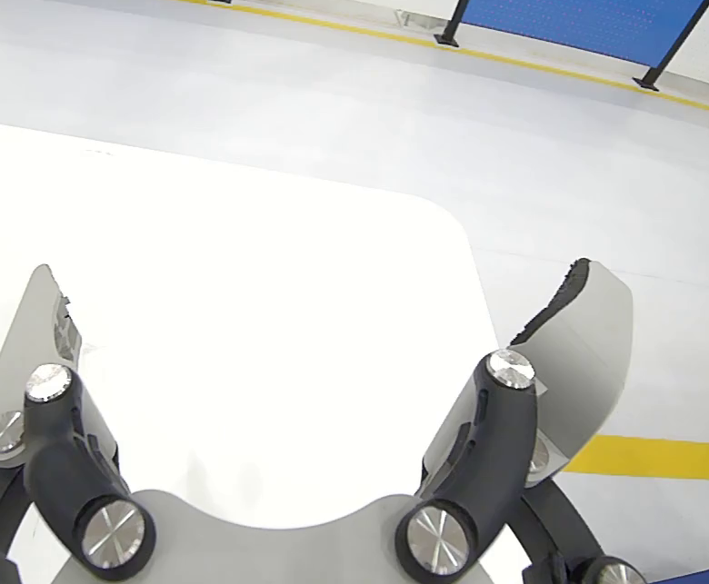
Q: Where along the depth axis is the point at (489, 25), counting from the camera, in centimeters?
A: ~256.1 cm
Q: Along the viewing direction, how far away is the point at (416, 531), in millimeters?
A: ~63 mm
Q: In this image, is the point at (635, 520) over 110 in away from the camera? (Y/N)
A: N
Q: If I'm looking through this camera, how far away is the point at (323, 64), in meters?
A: ~2.045 m
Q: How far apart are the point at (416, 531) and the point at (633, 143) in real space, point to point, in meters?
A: ~2.876 m
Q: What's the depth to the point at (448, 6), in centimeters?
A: ~243.6 cm
